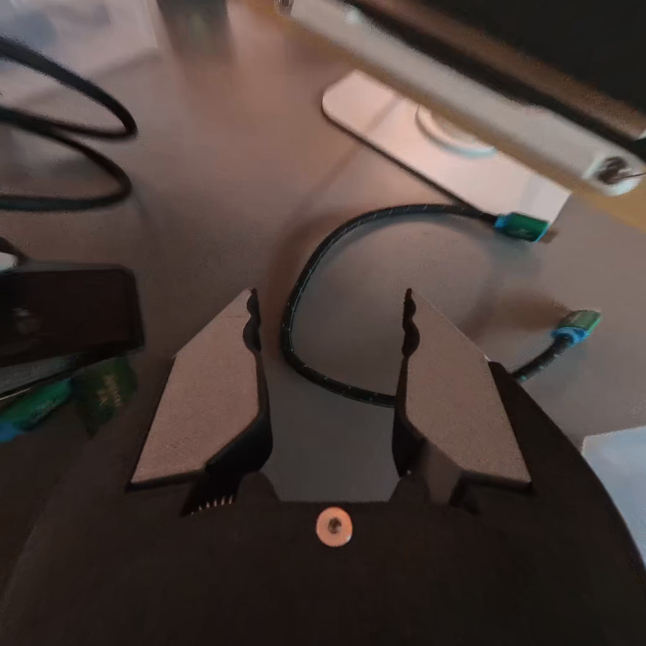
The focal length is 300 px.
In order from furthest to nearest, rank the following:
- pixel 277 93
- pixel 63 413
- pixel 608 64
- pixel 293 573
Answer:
pixel 277 93, pixel 63 413, pixel 608 64, pixel 293 573

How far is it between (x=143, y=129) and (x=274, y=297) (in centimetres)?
18.6

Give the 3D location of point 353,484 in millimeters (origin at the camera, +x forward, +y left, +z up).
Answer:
(157, -16, -83)

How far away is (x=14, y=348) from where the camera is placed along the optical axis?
0.109 meters

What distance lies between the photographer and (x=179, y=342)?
0.589 ft

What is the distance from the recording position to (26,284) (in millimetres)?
117

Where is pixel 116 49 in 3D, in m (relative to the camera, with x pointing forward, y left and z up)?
(0.268, 0.179, 0.239)

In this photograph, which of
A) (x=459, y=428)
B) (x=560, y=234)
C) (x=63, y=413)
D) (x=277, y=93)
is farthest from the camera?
(x=277, y=93)

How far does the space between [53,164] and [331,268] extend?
0.216 metres

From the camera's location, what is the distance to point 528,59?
5.27 inches

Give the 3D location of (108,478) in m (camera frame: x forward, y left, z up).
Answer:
(0.062, 0.042, -0.031)

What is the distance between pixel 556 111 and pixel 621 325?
15.8 cm

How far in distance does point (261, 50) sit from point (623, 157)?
1.078ft

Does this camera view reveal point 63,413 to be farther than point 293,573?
Yes

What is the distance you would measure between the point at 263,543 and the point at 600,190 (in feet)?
0.651

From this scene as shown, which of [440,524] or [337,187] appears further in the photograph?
[337,187]

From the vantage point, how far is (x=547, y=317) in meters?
0.204

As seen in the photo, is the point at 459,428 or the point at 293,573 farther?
the point at 459,428

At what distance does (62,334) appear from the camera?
0.116 meters

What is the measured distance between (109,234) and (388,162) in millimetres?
217

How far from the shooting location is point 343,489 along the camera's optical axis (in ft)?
0.511

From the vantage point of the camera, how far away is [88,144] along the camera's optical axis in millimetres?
234

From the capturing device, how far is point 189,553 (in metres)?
0.048
